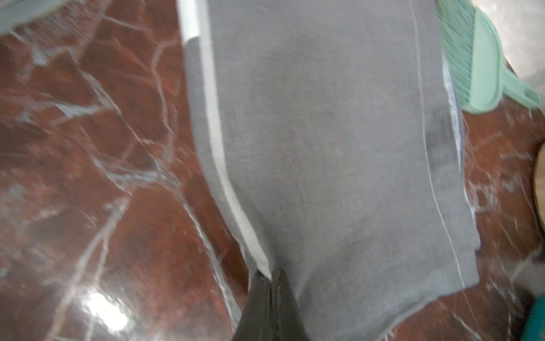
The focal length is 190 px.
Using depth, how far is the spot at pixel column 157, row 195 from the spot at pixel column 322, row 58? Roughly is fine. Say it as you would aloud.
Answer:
Thirteen centimetres
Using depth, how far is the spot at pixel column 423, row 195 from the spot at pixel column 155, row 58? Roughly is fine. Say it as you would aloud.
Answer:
Twenty-one centimetres
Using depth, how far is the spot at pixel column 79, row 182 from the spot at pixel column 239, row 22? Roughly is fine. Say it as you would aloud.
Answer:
Twelve centimetres
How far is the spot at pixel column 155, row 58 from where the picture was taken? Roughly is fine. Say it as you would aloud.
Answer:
Thirteen centimetres
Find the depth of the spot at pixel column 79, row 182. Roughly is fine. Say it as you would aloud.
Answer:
Eleven centimetres
